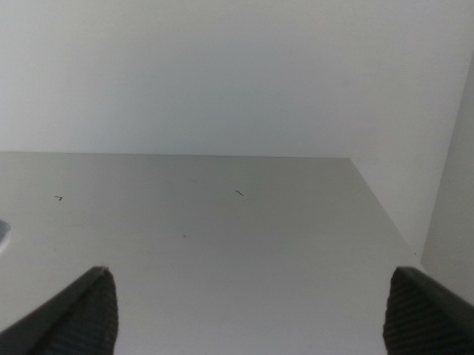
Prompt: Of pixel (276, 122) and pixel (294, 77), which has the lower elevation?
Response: Pixel (276, 122)

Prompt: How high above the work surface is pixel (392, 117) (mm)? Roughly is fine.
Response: 67 millimeters

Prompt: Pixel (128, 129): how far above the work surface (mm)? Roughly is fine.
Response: 39 millimeters

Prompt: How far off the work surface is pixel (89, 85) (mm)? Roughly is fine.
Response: 103 millimeters

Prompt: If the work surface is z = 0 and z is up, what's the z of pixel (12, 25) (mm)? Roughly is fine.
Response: 179 millimeters

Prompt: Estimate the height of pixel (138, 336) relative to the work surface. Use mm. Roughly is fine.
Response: 0 millimeters

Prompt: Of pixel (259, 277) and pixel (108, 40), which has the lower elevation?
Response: Pixel (259, 277)

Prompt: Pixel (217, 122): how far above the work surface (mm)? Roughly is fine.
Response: 54 millimeters

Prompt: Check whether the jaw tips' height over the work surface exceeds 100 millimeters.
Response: Yes

